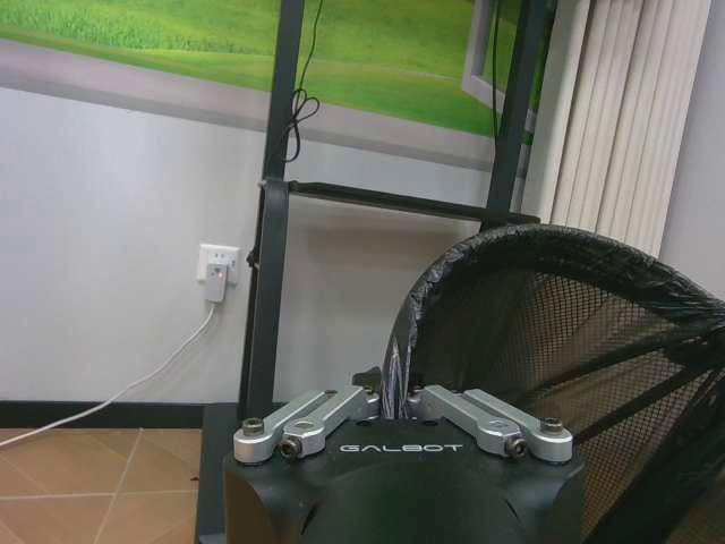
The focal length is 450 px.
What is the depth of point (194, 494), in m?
0.821
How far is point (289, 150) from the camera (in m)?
0.993
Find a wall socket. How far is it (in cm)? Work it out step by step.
Position in the image: (212, 254)
Opposite edges: (197, 262), (239, 265)
Size in the image = √((239 - 197)² + (265 - 262)²) = 42 px
Actual size ≈ 8.9 cm
Depth = focal length × actual size / size in the image = 450 × 8.9 / 42 = 95.4 cm
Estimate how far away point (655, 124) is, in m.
1.063
